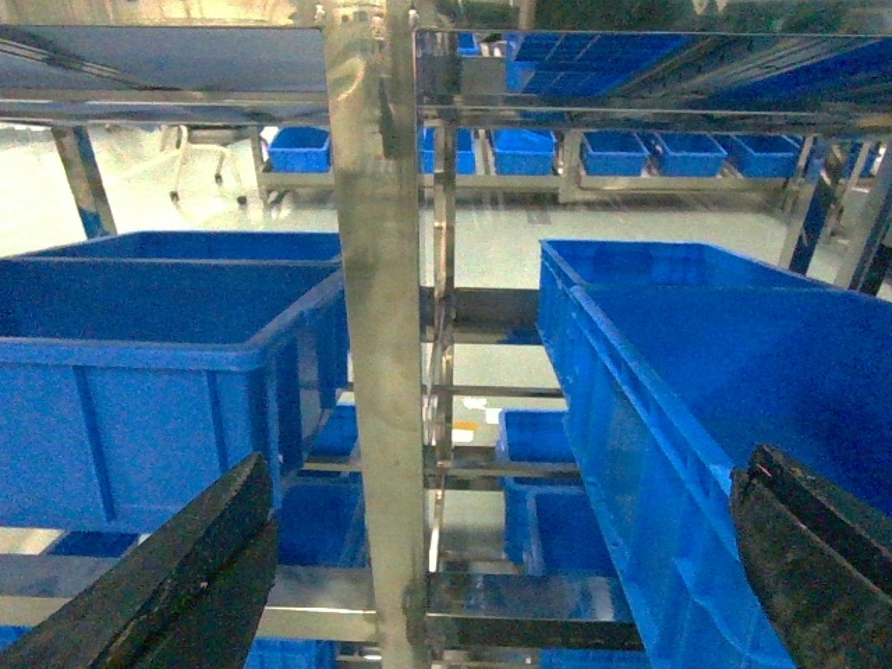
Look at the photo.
Along the approach direction, how far is the shelf post at (370, 349) past the fingertips, in m? A rough figure will do.
~0.18 m

left or right of the jaws: the shelf post at (370, 349)
Left

